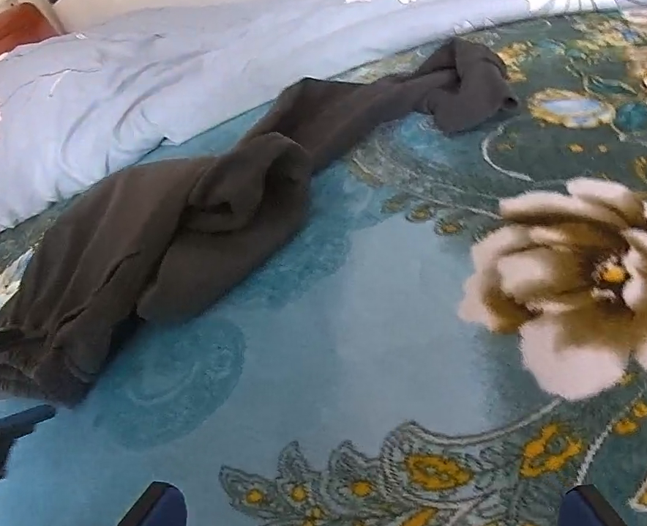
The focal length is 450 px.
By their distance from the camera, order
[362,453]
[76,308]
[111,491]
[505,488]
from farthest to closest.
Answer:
[76,308] > [111,491] > [362,453] > [505,488]

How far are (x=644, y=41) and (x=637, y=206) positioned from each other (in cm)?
34.1

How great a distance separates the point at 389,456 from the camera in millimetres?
194

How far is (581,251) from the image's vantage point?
0.752ft

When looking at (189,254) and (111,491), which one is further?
(189,254)

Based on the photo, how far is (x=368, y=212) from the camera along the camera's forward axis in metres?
0.330

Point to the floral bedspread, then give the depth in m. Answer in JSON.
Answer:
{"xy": [432, 424], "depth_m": 0.197}

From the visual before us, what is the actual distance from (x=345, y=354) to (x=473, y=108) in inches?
9.69

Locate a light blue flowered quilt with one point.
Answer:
[212,49]

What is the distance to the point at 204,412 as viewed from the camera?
0.261 meters

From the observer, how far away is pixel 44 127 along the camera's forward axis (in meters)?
0.718

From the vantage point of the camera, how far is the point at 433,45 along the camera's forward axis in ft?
1.796

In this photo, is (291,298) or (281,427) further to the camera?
(291,298)

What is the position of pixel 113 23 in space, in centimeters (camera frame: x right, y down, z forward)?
(-55.9, -65.8, 98.0)

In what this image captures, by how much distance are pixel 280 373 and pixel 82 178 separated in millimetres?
640

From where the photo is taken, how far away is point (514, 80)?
1.317ft

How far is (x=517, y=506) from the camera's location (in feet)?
0.500

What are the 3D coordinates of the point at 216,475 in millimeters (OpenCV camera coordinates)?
(-62, 115, 225)

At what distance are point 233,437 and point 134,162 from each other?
1.908 feet
